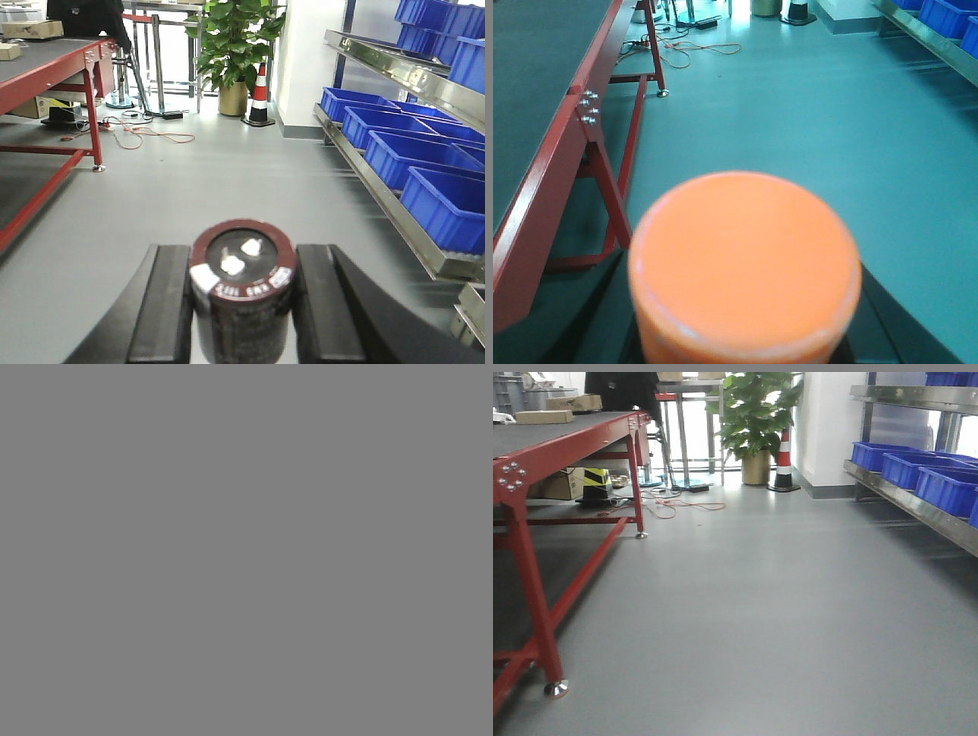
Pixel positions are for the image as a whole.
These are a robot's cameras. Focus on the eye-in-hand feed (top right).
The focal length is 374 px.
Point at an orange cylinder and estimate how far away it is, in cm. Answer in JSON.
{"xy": [742, 257], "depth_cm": 7.6}
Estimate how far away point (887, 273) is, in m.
1.299
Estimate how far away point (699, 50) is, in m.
2.796
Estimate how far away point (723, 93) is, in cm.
230.3
